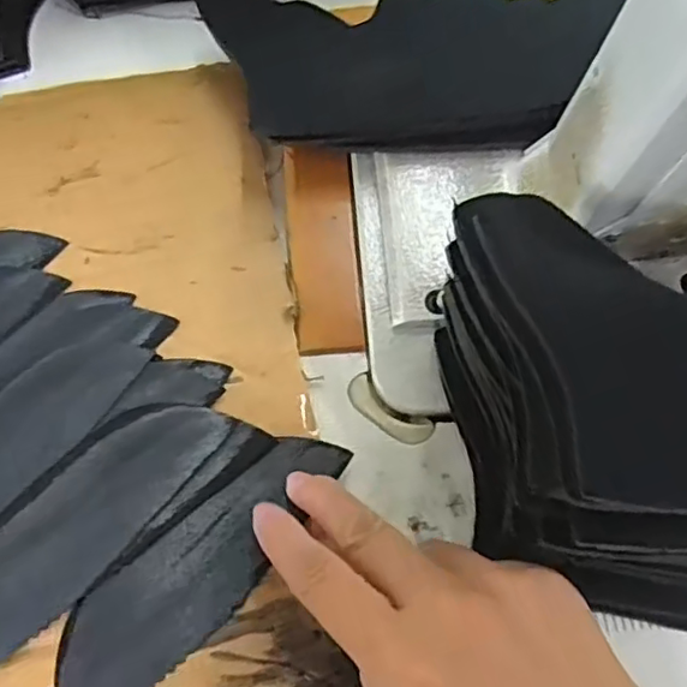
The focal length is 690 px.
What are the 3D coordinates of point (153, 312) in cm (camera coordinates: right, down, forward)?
(-8.7, -1.4, 31.2)

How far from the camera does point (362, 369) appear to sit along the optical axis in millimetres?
310

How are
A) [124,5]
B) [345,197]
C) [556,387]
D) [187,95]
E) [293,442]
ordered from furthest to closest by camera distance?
[124,5]
[187,95]
[345,197]
[293,442]
[556,387]

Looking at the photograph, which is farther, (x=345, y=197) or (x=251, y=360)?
(x=345, y=197)

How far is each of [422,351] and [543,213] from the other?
8.3 cm

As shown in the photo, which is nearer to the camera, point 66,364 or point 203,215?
point 66,364

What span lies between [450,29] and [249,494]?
249mm

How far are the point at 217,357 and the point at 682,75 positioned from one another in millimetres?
200

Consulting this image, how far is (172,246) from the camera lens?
12.97 inches

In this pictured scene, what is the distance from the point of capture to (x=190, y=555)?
0.860 feet

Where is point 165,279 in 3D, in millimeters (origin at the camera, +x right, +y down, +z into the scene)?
(-84, -30, 321)

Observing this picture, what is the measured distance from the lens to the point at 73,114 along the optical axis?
367mm

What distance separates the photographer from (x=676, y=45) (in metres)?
0.21

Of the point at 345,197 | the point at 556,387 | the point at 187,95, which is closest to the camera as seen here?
the point at 556,387

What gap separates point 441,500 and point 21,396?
18.2cm

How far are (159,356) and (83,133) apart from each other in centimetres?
14.3

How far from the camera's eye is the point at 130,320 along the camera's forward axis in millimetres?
310

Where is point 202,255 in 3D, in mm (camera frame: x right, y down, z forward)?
(-68, -42, 328)

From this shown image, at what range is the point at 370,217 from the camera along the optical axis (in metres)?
0.33

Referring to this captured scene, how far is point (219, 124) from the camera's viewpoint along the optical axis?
1.180 ft

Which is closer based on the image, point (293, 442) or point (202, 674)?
point (202, 674)

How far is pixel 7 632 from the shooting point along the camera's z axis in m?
0.25

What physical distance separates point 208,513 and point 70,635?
0.07 m
